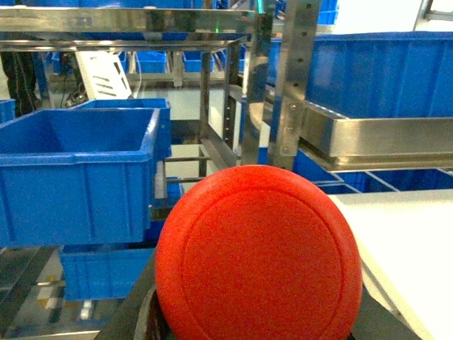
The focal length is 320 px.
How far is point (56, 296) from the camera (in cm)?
131.9
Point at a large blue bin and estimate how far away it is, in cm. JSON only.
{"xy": [164, 140], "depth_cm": 106.7}
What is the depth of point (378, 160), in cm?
63.6
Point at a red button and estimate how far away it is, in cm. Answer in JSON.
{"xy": [258, 262], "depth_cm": 6.3}
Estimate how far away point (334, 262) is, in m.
0.063
